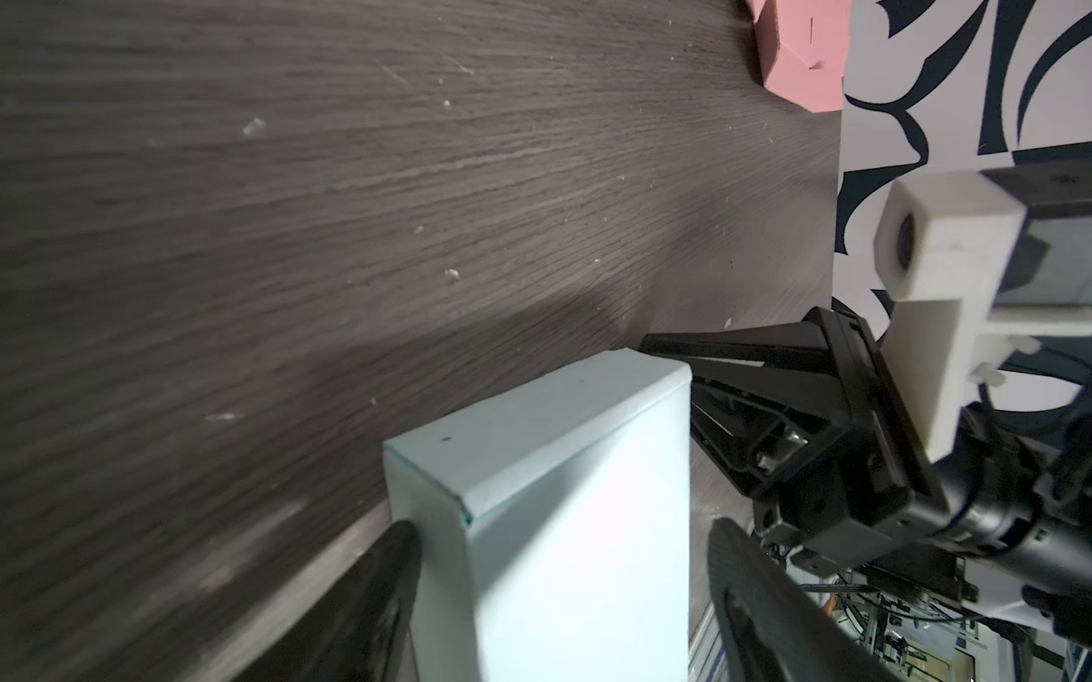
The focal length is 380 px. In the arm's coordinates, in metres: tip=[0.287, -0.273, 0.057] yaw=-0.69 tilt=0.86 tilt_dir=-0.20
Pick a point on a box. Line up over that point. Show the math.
Box: pixel (532, 449)
Where the gripper would land: (550, 541)
Gap right in the picture ≈ -0.003 m
Gap up in the picture ≈ 0.022 m
Picture right, in the arm's axes = (cos(yaw), sin(yaw)) = (cos(-0.69), sin(-0.69)) = (0.771, -0.637)
Picture up, in the arm's axes = (-sin(yaw), cos(yaw)) = (0.637, 0.771)
Move = gap right × picture right + gap up × picture up = -0.003 × (0.771, -0.637) + 0.022 × (0.637, 0.771) = (0.012, 0.019) m
Target = tip + move = (0.287, -0.273) + (0.012, 0.019) = (0.299, -0.254) m
Length of the move = √(0.012² + 0.019²) = 0.022 m
Lined up already (within 0.02 m)? 0.022 ≥ 0.02, so no
